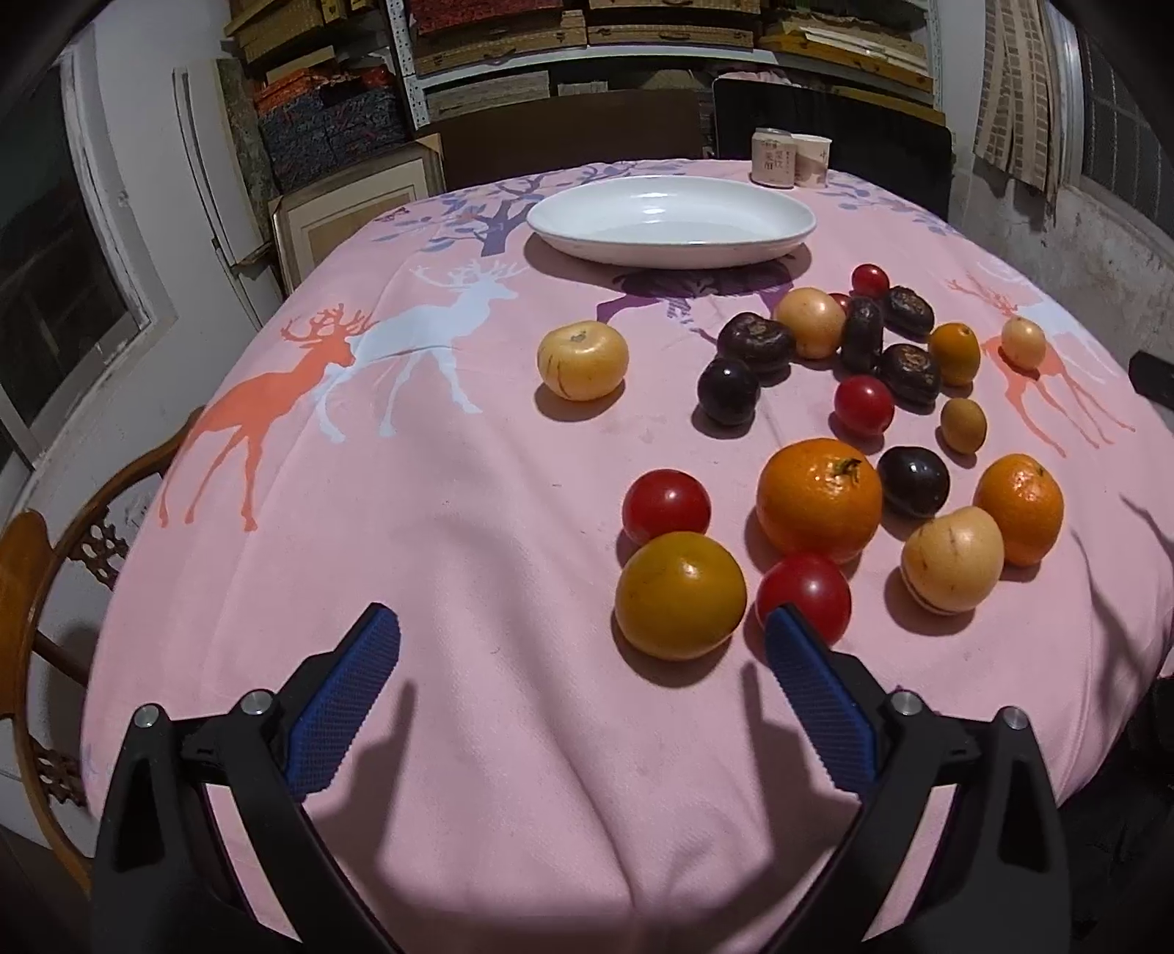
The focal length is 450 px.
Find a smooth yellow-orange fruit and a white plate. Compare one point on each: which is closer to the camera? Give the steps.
Smooth yellow-orange fruit: at (682, 588), depth ≈ 11.2 cm
White plate: at (637, 220), depth ≈ 39.0 cm
Comparison: 11.2 < 39.0
Closer: smooth yellow-orange fruit
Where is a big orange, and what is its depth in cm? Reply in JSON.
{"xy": [817, 488], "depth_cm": 12.7}
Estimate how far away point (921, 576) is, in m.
0.112
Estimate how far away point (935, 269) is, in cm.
30.8
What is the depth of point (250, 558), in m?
0.166
